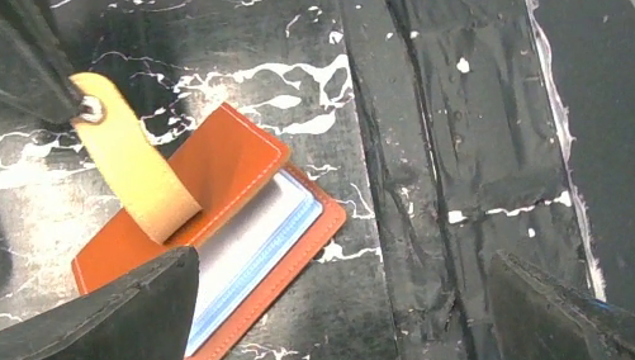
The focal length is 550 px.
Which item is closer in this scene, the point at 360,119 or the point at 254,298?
the point at 254,298

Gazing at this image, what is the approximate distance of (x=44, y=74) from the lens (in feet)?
0.61

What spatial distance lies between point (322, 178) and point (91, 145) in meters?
0.11

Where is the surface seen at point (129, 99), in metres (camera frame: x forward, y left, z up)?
(0.286, 0.095, 0.041)

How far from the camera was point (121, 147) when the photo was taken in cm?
19.7

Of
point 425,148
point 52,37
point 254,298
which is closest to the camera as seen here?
point 52,37

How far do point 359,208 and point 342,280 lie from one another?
3.6cm

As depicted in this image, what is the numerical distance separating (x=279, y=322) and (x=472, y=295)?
9.3 centimetres

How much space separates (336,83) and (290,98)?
0.02 metres

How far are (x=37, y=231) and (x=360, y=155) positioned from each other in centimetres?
16.4

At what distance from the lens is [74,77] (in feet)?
0.64

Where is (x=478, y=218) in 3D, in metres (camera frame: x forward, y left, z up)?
(0.265, -0.079, -0.019)

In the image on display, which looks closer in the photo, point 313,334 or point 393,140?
point 313,334

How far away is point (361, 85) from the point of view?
282mm

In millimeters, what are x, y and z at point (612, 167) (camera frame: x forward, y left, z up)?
(259, -145, 6)

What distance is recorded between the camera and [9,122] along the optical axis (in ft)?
0.95

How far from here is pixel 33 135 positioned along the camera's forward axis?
0.29 metres

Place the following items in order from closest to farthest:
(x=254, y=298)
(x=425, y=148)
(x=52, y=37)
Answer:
(x=52, y=37)
(x=254, y=298)
(x=425, y=148)

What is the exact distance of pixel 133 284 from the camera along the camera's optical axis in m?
0.12

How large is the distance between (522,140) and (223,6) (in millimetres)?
169

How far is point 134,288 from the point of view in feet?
0.37

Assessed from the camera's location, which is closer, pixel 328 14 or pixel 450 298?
pixel 450 298

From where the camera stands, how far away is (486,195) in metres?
0.27
